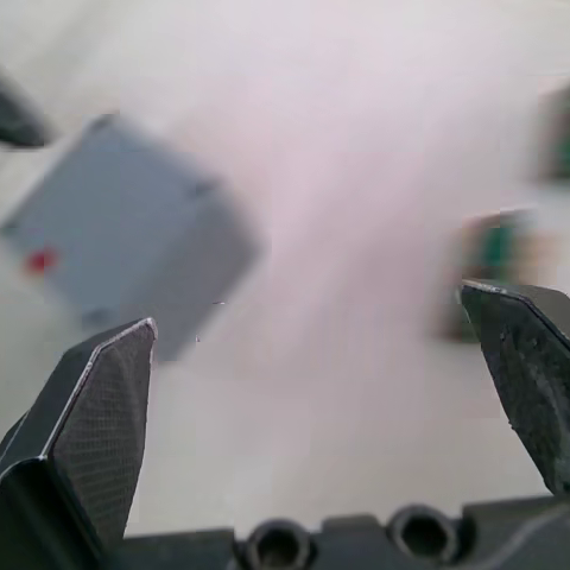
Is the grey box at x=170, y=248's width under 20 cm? yes
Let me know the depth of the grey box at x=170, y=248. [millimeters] 163 mm
